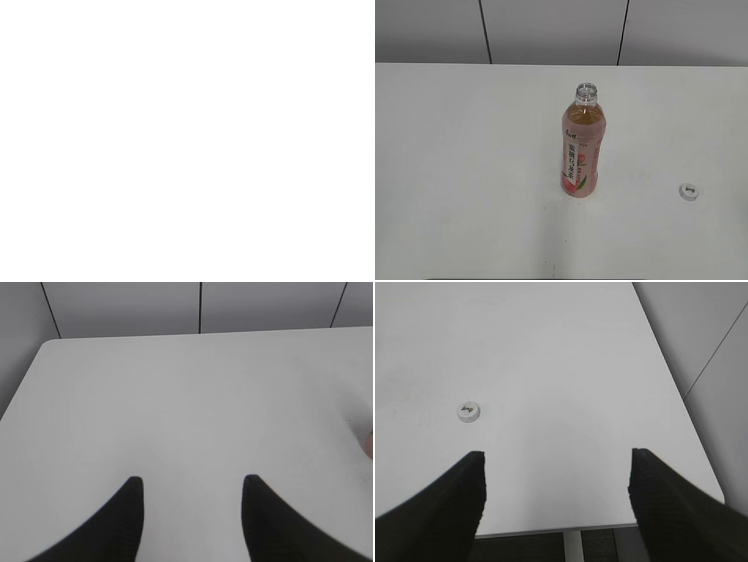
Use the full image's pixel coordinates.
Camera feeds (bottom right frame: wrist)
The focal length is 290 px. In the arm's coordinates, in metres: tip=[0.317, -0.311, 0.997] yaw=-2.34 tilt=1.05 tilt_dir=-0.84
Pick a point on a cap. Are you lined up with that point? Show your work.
Cap: pixel (467, 411)
Spot straight below the gripper: (533, 559)
Error right in the image ≈ -0.096 m
Error up in the image ≈ 0.181 m
Image right, in the arm's axes = (cos(yaw), sin(yaw)) = (cos(-2.34), sin(-2.34)) = (-0.696, -0.718)
Image up, in the arm's axes = (-sin(yaw), cos(yaw)) = (0.718, -0.696)
Move = error right × image right + error up × image up = -0.096 × (-0.696, -0.718) + 0.181 × (0.718, -0.696) = (0.197, -0.057) m
New position = tip + move = (0.317, -0.311) + (0.197, -0.057) = (0.514, -0.368) m
Length of the move = √(0.197² + (-0.057)²) = 0.205 m
Lined up (within 0.02 m)? 0.205 ≥ 0.02, so no
